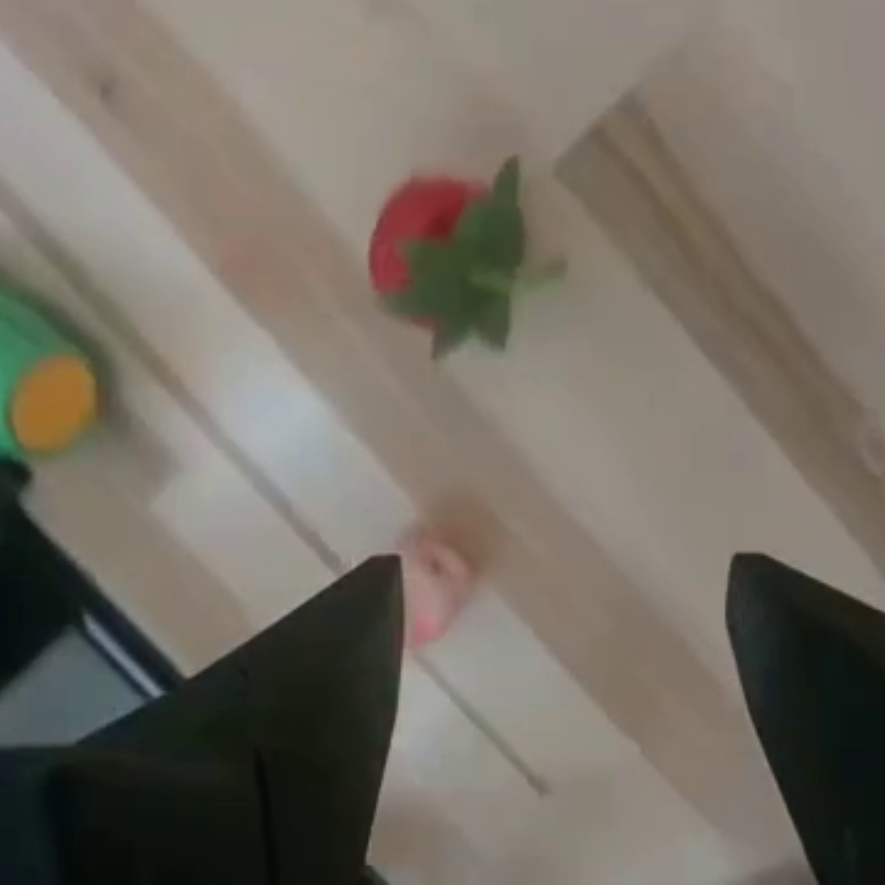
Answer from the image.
[request] How big is the sideways gap from the hand to the red strawberry, and which way in cm? Roughly is fine. Format: JSON Positive means right.
[reply] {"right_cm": -2}
[request] Estimate the straight-line distance from the gripper tips to the small pink berry. (in cm) Roughly is fine. Format: JSON
[reply] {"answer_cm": 13}
[request] Find the distance between the red strawberry and the camera. (in cm) Roughly is fine. Format: JSON
[reply] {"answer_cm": 16}
